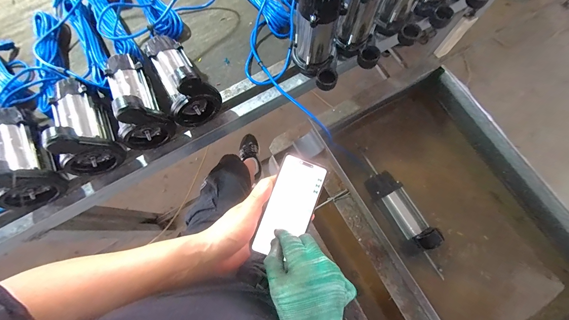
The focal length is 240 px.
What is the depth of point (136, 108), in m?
0.53
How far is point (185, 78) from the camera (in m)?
0.54
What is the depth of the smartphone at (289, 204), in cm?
38.8
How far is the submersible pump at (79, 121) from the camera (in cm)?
57.6
